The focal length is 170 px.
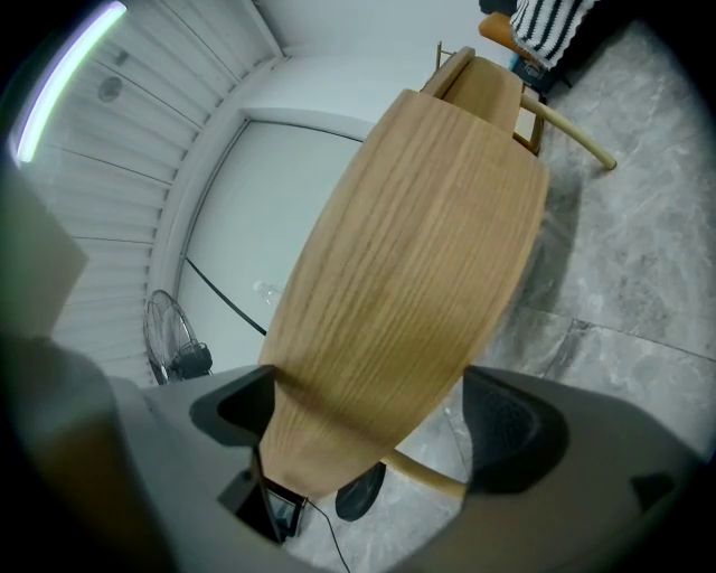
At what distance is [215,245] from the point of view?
53.59 inches

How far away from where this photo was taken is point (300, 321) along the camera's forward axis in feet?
0.331

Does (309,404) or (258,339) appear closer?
(309,404)

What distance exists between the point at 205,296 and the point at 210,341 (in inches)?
19.70

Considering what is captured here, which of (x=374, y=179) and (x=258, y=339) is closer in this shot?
(x=374, y=179)

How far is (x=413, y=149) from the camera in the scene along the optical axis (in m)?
0.091

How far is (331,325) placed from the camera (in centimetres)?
9.8

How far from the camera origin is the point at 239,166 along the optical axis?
1.298m

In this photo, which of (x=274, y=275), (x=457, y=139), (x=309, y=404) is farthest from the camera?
(x=274, y=275)

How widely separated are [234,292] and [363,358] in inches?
67.10

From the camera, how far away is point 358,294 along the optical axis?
0.096 metres

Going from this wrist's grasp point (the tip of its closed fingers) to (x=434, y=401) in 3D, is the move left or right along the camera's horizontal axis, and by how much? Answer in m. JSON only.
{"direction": "right", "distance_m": 0.053}

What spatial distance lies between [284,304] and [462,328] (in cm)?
10.9

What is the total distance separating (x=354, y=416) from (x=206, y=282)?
6.815ft

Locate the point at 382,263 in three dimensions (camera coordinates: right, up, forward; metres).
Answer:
(0.011, 0.012, 0.094)

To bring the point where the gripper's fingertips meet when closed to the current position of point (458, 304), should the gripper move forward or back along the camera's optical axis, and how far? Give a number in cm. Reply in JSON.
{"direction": "back", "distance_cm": 2.0}

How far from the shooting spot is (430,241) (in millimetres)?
90

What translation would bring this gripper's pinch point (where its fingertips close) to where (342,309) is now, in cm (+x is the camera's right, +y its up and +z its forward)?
(-0.4, 3.9, -0.9)

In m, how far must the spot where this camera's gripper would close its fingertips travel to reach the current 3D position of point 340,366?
0.011

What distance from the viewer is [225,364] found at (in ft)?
4.566

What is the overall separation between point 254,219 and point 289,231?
0.399m

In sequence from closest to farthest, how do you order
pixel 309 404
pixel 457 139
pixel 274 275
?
pixel 457 139 → pixel 309 404 → pixel 274 275

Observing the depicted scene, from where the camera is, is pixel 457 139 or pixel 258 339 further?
pixel 258 339

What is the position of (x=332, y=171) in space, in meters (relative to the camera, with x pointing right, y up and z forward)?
(-0.228, 0.884, 1.160)

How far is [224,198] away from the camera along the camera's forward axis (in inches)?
52.51

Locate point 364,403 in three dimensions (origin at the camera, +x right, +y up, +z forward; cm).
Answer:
(0.1, -7.7, 9.8)

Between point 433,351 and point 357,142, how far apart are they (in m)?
1.575
